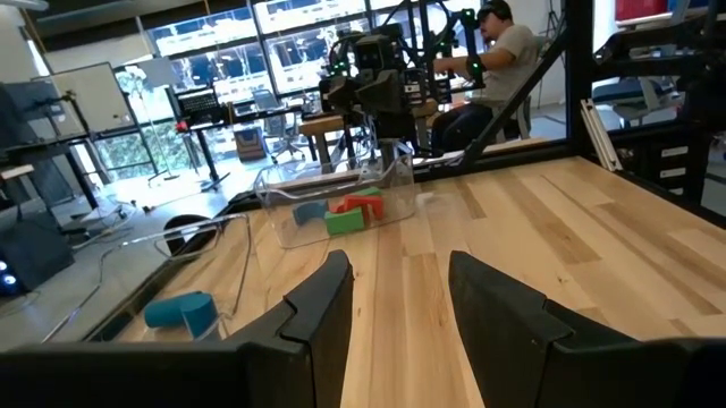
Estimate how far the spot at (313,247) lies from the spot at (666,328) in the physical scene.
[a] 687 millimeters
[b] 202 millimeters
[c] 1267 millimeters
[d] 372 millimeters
d

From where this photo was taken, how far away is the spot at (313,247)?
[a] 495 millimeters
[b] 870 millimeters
a

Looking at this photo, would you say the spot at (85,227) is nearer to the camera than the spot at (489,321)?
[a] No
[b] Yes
a

